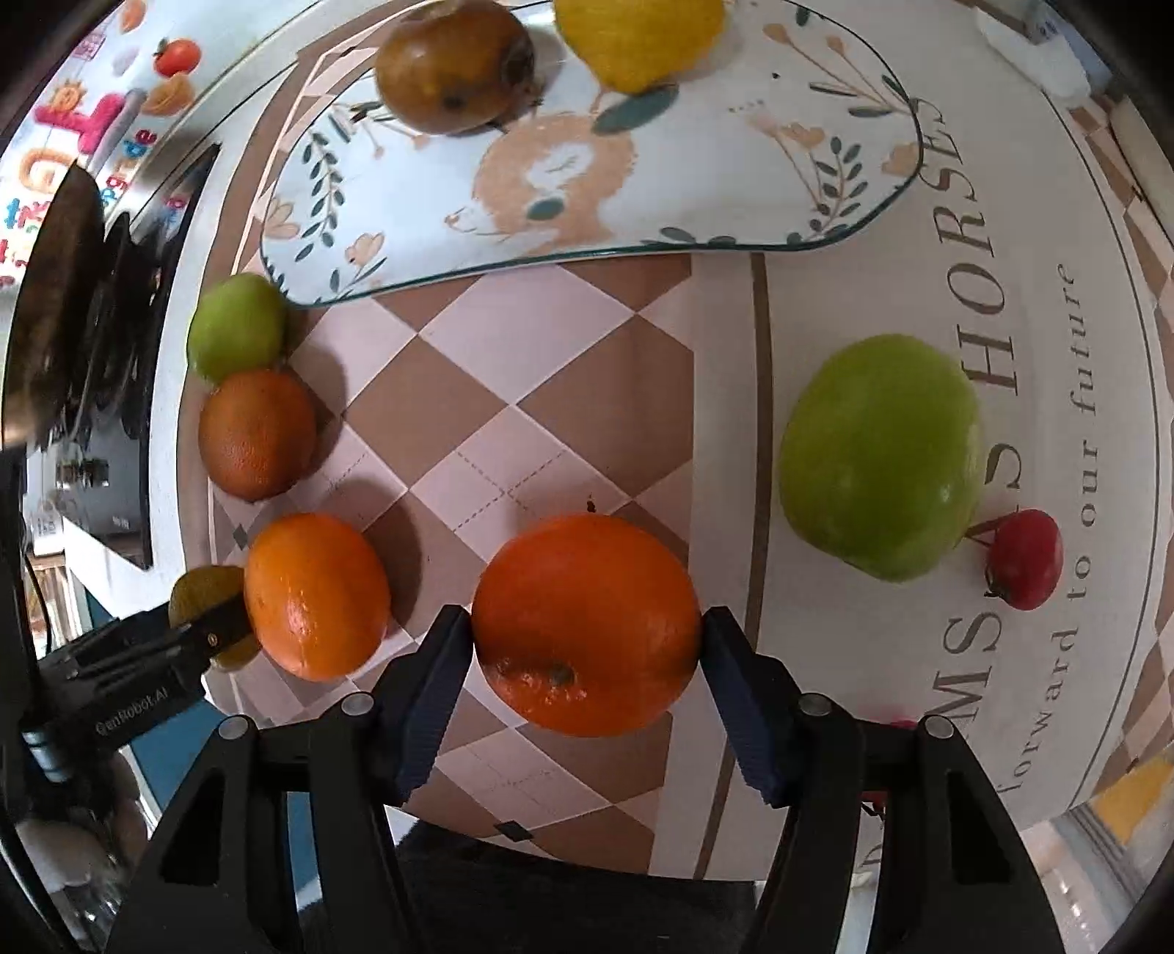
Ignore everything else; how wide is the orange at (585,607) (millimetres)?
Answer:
54 mm
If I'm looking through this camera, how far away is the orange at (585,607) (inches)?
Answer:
3.7 in
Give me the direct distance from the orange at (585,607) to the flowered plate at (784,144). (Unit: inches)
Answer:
6.4 in
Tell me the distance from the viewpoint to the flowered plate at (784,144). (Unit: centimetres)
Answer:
11.0 cm
